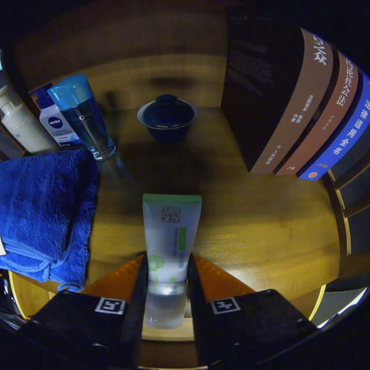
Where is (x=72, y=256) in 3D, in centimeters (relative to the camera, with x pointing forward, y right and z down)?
(12.2, -10.8, 7.9)

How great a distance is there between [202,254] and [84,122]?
0.197 metres

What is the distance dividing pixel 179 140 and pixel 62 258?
0.214 metres

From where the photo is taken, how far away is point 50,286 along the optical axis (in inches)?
4.51

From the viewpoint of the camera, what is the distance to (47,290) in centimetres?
11.2

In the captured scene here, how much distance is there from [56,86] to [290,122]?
20.9 cm

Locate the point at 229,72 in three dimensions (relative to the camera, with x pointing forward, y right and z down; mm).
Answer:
(187, 70, -189)

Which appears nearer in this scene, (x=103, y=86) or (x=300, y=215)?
(x=300, y=215)

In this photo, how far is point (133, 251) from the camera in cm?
15.1

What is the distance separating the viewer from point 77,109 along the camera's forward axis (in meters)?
0.123

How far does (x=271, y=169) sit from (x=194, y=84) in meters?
0.189

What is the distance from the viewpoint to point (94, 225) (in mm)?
162

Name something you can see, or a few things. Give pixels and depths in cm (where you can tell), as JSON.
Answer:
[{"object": "tube", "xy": [170, 241]}, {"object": "wooden countertop", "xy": [262, 231], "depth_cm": 16.2}, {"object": "blue towel", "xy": [35, 211], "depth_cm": 10.6}]

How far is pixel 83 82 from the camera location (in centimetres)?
10.7

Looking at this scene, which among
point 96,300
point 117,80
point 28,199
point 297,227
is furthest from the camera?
point 117,80

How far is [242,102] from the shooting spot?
18.2cm

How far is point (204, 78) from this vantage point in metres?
0.212

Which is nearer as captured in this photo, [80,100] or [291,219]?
[80,100]
